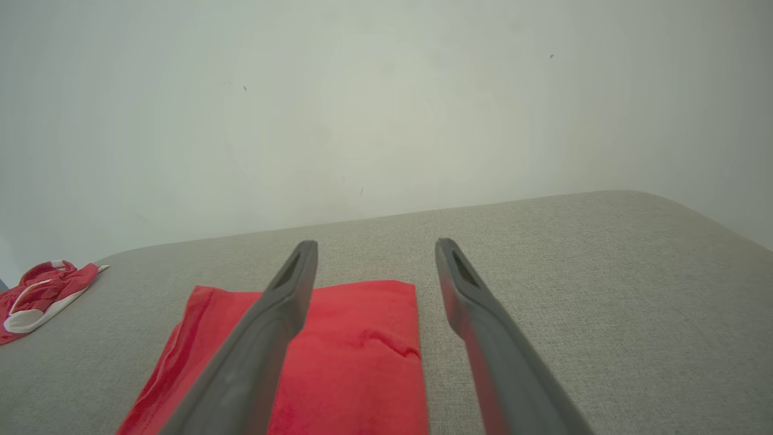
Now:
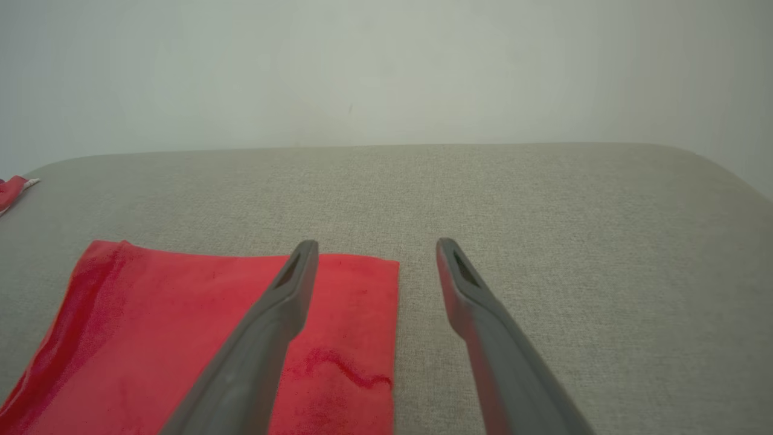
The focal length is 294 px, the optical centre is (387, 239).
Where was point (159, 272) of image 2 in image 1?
[240, 306]
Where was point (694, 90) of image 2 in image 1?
[635, 147]
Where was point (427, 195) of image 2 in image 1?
[430, 243]
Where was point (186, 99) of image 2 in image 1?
[230, 197]
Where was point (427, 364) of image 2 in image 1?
[444, 348]
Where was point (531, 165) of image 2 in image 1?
[508, 215]
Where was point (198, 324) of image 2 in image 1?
hidden
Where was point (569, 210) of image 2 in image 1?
[540, 241]
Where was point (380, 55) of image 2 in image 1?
[383, 152]
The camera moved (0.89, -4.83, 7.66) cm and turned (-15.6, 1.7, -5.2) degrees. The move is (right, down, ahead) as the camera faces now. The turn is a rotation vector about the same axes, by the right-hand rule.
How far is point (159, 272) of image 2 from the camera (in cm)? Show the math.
In image 1: (240, 306)
Lens distortion: small
Without the rotation = (240, 306) rotated by (15.6, -1.7, 5.2) degrees = (230, 211)
Shift in x = 230 - 159 = 71 px
Pixels from centre = 230 - 387 = -157 px
Depth = (focal length * move right - pixels from centre * move ahead) / shift = (294 * 0.89 - (-157) * 7.66) / 71 = (261.66 - (-1202.62)) / 71 = 1464.28 / 71 = 20.6 cm
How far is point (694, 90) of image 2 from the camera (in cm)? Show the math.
In image 1: (635, 147)
Lens distortion: too large to triangulate
Estimated depth ~ 41.9 cm
